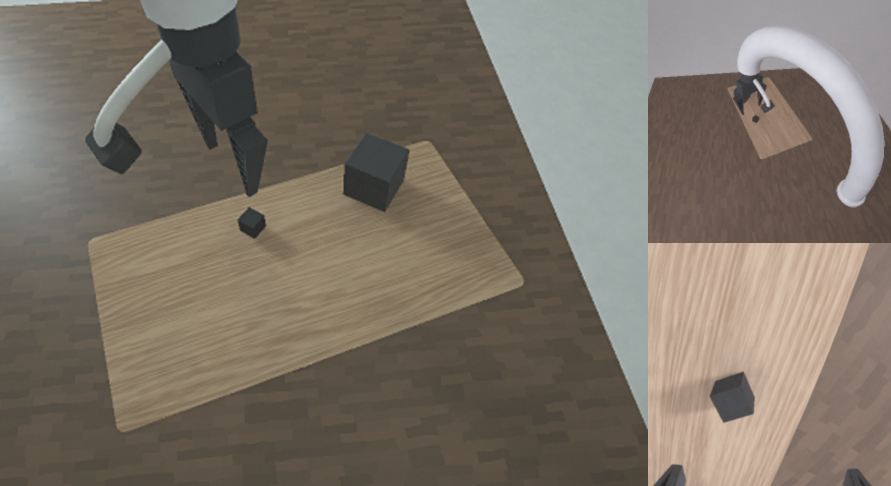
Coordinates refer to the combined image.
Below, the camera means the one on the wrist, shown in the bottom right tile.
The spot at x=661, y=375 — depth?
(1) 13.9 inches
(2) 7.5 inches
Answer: 2
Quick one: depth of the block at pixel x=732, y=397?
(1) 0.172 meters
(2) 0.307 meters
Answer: 1
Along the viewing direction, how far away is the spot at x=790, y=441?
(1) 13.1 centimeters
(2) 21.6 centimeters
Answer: 2
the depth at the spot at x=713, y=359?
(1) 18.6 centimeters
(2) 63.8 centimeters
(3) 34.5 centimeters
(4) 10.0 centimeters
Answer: 1
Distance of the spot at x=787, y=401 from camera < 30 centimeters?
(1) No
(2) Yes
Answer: 2
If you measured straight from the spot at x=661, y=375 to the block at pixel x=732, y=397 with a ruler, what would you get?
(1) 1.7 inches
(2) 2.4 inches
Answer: 2
